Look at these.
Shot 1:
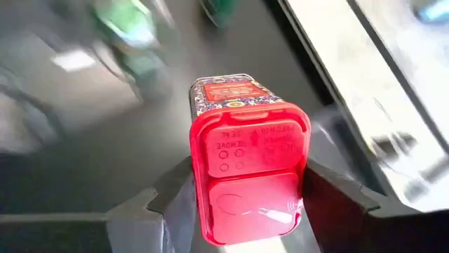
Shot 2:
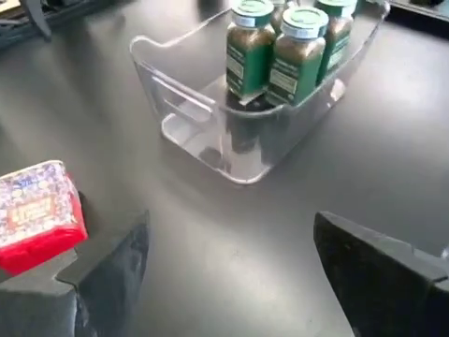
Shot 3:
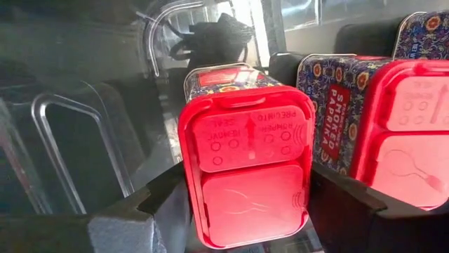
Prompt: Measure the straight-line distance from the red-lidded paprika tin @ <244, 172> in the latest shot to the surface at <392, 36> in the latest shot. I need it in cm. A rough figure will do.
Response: Best guess: 16 centimetres.

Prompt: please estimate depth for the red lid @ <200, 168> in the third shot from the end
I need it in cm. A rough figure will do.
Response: Estimated at 9 centimetres.

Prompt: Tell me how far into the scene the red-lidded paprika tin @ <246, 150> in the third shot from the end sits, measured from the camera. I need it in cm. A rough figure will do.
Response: I'd estimate 9 centimetres.

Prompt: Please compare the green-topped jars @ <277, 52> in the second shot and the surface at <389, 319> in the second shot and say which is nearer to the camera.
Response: It looks like the surface at <389, 319> in the second shot is nearer.

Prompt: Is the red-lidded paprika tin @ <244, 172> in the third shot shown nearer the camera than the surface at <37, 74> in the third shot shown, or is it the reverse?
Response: the red-lidded paprika tin @ <244, 172> in the third shot shown

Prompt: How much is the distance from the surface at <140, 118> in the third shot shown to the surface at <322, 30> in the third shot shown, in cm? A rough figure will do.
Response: About 14 centimetres apart.

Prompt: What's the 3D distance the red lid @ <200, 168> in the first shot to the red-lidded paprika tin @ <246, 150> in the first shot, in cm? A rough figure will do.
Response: Close to 2 centimetres.

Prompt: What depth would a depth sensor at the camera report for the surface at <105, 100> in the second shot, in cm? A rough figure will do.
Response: The camera is 41 centimetres from the surface at <105, 100> in the second shot.

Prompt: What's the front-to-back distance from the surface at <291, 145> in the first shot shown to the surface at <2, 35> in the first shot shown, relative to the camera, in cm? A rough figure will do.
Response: Roughly 23 centimetres farther from the camera.

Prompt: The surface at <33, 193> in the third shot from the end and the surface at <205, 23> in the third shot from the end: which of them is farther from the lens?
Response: The surface at <205, 23> in the third shot from the end sits farther back.

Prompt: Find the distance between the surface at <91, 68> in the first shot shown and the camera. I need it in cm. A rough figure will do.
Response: That's 33 centimetres.

